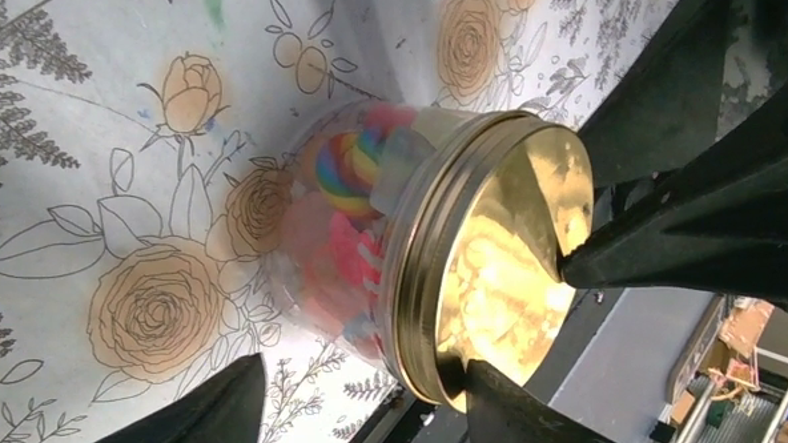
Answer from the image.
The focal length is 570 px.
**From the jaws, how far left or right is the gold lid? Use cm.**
Right: 3.1 centimeters

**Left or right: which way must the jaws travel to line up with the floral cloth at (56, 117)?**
Left

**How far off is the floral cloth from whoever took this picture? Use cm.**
~12.0 centimeters

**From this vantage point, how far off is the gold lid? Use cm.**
~14.5 centimeters

